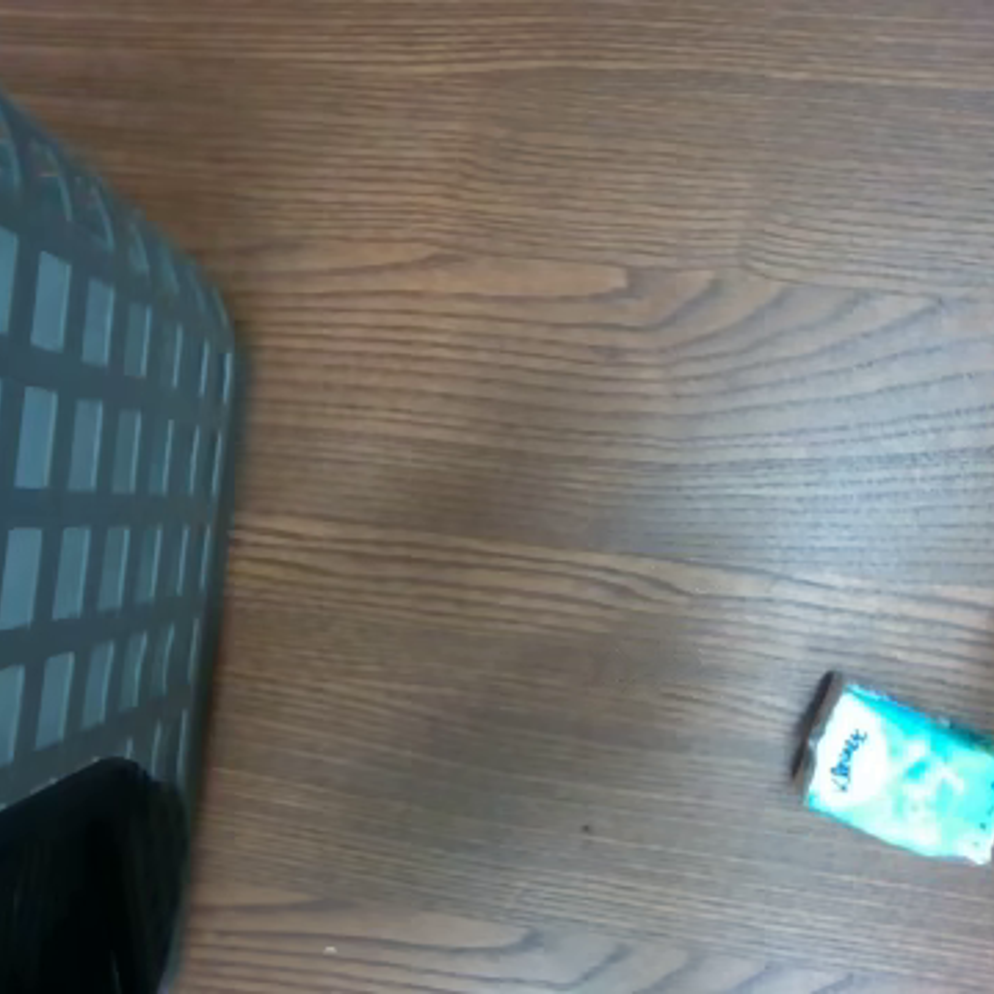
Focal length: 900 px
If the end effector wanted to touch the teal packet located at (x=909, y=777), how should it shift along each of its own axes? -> Right by 122 millimeters / down by 174 millimeters / forward by 191 millimeters
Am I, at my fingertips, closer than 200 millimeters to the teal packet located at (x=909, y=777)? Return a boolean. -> False
